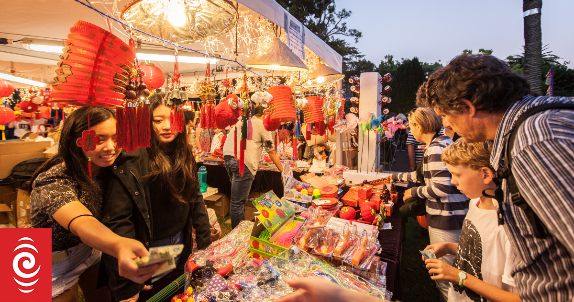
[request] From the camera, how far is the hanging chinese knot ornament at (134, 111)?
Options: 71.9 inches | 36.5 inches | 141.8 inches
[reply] 36.5 inches
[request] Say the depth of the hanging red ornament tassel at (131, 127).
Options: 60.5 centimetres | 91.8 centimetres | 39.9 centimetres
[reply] 91.8 centimetres
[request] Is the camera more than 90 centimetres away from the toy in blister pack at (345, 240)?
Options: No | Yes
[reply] Yes
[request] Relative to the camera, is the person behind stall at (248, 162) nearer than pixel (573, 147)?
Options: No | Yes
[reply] No
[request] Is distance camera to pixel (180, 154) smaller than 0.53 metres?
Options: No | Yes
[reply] No
